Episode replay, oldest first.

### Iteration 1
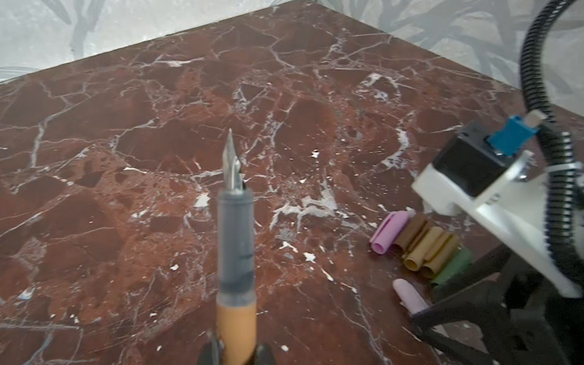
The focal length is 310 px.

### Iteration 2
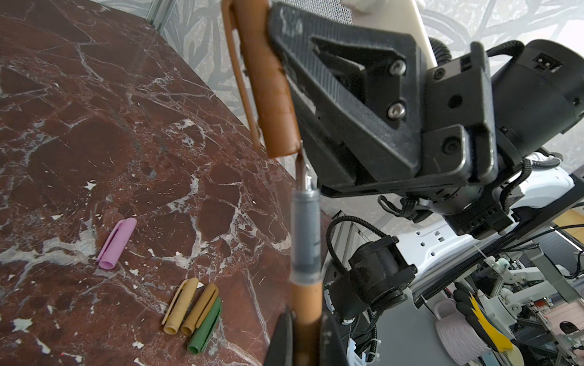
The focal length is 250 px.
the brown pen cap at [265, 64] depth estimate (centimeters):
8.5
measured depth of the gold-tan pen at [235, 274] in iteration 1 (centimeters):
8.4
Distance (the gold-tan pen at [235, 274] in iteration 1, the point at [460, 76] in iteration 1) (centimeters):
63.2
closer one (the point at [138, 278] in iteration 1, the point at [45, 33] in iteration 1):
point at [138, 278] in iteration 1
